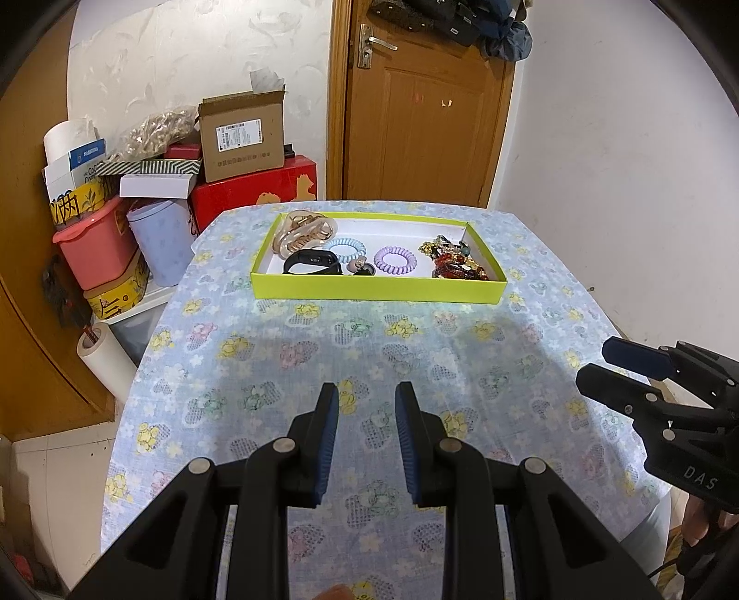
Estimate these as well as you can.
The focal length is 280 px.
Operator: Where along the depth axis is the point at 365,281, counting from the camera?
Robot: 279 millimetres
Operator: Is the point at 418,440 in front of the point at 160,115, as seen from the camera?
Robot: Yes
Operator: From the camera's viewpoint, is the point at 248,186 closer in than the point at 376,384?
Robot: No
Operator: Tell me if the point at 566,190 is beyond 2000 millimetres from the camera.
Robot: No
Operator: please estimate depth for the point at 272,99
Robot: 581 millimetres
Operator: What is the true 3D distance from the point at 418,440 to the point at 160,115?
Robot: 828 millimetres
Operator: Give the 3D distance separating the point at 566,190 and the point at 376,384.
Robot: 1366 millimetres
